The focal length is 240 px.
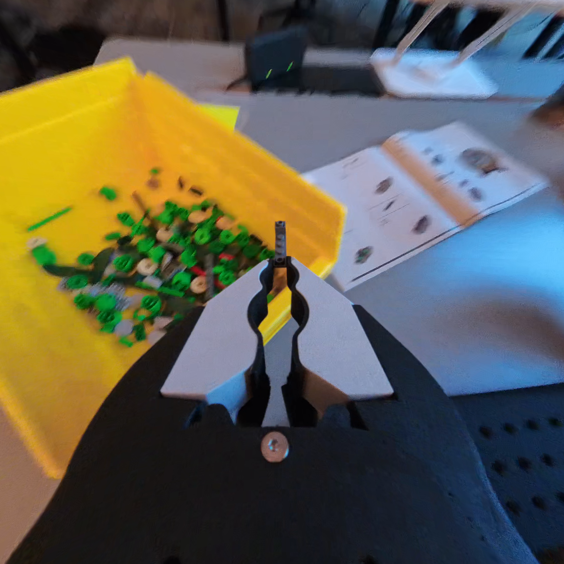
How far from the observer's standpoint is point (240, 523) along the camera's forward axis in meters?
0.040

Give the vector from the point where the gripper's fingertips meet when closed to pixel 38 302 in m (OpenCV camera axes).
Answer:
(-0.188, 0.030, 0.031)

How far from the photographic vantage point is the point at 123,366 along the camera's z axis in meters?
0.207

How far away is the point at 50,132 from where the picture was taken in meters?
0.230

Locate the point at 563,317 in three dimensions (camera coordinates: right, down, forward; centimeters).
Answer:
(31.7, 4.0, 26.6)

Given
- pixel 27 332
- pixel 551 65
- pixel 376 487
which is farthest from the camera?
pixel 551 65

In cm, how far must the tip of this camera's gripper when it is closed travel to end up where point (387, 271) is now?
17.5

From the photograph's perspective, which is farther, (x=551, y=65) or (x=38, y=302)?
(x=551, y=65)

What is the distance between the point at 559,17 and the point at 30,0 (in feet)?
13.396

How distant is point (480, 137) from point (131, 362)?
608 mm

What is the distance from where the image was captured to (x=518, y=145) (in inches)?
16.04

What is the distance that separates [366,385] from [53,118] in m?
0.344

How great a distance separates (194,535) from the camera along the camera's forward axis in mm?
39

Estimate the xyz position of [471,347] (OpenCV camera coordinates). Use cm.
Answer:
(19.5, 6.8, 24.3)

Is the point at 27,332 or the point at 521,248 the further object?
the point at 521,248

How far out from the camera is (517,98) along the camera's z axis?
1.572 ft

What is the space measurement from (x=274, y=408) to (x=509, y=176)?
47.8 cm

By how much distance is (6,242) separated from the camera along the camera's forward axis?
22.3 centimetres

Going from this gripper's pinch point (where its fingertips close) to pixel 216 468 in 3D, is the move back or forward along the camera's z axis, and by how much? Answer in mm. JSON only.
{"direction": "back", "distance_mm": 106}

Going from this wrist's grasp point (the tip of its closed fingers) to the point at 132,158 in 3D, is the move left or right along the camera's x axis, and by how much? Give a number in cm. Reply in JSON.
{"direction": "left", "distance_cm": 18.8}

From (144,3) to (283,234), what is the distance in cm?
350.9

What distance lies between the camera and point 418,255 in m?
0.289

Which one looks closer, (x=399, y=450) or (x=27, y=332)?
(x=399, y=450)

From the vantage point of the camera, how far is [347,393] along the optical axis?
0.210 feet

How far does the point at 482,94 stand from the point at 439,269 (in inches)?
17.98

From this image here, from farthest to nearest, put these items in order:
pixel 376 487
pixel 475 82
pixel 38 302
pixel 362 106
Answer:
pixel 475 82
pixel 362 106
pixel 38 302
pixel 376 487

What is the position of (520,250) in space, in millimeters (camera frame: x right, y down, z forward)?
(308, -40, 305)
